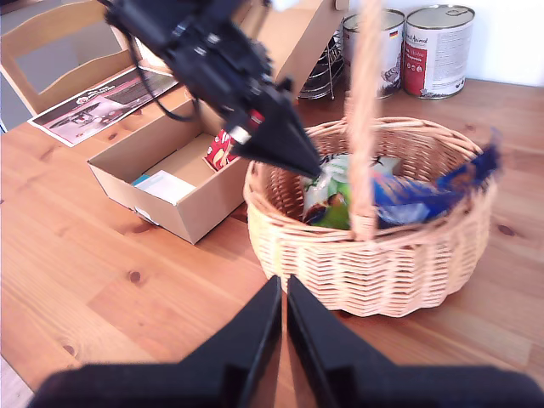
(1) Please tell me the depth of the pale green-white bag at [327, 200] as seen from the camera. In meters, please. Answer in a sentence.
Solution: The pale green-white bag at [327, 200] has a depth from the camera of 0.379 m.
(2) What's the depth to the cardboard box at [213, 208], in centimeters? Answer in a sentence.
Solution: Relative to the camera, the cardboard box at [213, 208] sits at a depth of 48.1 cm.
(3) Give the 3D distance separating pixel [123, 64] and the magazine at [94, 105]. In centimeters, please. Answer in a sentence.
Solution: The distance from pixel [123, 64] to the magazine at [94, 105] is 21.5 cm.
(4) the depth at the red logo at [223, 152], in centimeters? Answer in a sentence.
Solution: In this image, the depth of the red logo at [223, 152] is roughly 56.7 cm.
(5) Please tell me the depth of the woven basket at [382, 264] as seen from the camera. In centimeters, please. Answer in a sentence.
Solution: Relative to the camera, the woven basket at [382, 264] sits at a depth of 28.8 cm.
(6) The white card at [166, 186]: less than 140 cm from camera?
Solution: yes
